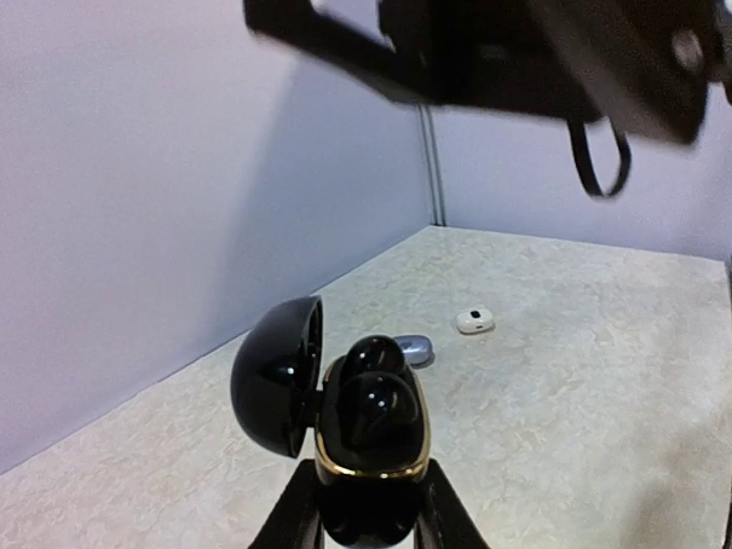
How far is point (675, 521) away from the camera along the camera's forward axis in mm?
232

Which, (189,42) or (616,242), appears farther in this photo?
(616,242)

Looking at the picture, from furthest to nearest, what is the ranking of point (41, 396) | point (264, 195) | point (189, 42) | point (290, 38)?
point (264, 195)
point (189, 42)
point (41, 396)
point (290, 38)

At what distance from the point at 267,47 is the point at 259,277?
0.41 meters

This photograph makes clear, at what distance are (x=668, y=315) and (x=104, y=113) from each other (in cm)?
85.9

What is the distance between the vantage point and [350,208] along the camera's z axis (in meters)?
0.85

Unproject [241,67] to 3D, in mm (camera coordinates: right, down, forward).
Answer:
(-210, -348, 611)

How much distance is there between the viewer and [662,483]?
27.1 centimetres

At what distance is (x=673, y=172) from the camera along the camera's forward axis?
631 millimetres

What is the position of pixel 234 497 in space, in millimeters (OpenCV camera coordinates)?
(-133, 226, 360)

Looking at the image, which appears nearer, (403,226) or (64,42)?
(64,42)

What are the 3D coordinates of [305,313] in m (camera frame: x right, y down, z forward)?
(-0.014, 0.009, 0.091)

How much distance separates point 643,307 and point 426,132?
0.68 meters

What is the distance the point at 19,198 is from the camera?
0.40m

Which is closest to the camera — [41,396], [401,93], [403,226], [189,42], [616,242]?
[401,93]

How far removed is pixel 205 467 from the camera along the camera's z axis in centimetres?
40.1

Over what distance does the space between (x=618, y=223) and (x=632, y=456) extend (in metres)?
0.60

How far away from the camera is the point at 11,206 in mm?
392

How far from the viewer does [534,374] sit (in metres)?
0.46

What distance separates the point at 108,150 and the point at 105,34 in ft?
0.57

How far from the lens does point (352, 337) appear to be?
0.61 m

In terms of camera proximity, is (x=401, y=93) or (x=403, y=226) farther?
(x=403, y=226)

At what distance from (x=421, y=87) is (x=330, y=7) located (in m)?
0.80
